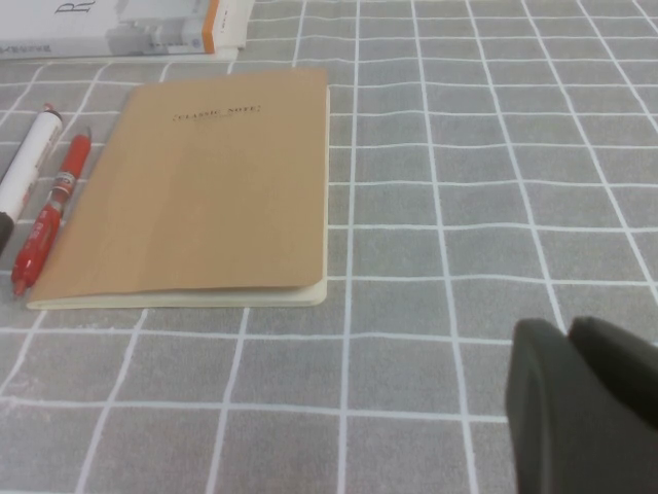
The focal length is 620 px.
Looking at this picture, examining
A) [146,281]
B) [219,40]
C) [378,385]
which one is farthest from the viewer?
[219,40]

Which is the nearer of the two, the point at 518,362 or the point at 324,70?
the point at 518,362

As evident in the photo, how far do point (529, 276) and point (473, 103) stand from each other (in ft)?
0.539

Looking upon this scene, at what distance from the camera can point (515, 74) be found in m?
0.447

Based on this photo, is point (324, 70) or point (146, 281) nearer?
point (146, 281)

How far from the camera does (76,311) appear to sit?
295 mm

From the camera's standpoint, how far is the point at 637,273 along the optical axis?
0.298 meters

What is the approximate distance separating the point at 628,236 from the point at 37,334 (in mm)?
290

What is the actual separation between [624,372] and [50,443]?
8.70 inches

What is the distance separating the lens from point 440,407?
24.9 cm

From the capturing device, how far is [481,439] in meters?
0.237

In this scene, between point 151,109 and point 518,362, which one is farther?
point 151,109

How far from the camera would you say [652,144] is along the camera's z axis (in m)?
0.376

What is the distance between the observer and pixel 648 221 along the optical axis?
1.064ft

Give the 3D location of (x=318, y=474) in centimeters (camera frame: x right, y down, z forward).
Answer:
(-0.1, 8.2, 23.0)

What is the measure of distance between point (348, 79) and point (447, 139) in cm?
10.2

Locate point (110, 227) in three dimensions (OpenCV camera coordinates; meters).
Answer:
(-0.110, -0.014, 0.328)

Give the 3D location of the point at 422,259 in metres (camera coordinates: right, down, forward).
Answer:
(0.051, 0.003, 0.310)

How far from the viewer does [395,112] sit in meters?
0.416

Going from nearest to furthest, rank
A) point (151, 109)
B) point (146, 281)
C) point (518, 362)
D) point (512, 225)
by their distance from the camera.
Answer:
point (518, 362)
point (146, 281)
point (512, 225)
point (151, 109)

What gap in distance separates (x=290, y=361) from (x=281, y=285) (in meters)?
0.037

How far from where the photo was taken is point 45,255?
31.7 cm

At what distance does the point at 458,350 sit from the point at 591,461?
207mm
